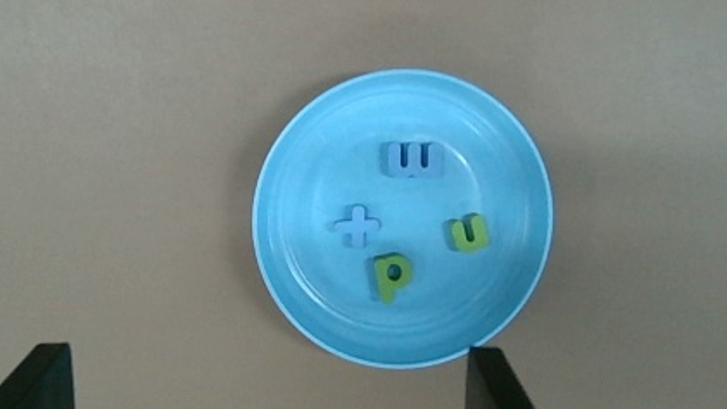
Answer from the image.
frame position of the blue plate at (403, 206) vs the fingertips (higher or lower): higher
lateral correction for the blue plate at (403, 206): right
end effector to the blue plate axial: 29.7 cm
